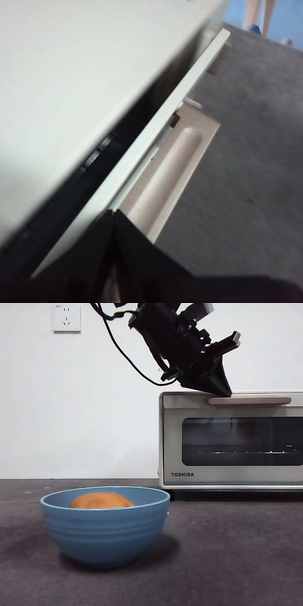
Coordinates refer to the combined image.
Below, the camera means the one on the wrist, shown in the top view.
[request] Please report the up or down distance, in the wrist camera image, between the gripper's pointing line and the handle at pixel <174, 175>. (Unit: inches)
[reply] Nudge it 0.3 inches up.
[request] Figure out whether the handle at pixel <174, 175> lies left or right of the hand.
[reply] I'm going with right.
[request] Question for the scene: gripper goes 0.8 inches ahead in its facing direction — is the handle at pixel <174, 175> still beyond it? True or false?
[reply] true
